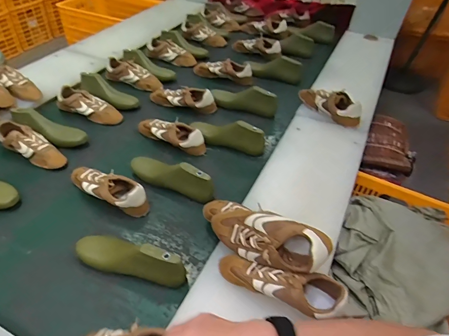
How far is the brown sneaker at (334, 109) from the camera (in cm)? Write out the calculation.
Edges: (300, 90), (359, 123)
Physical size parallel to the image plane: about 23.9 cm
Size in the image = sqrt((359 - 300)^2 + (123 - 90)^2) = 68 px
Focal length: about 320 px
Distance from the camera = focal length * physical size / size in the image = 320 * 23.9 / 68 = 112.5 cm
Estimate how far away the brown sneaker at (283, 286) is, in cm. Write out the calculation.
Edges: (220, 259), (342, 308)
Physical size parallel to the image plane: about 26.1 cm
Size in the image = sqrt((342 - 220)^2 + (308 - 259)^2) = 131 px
Distance from the camera = focal length * physical size / size in the image = 320 * 26.1 / 131 = 63.8 cm
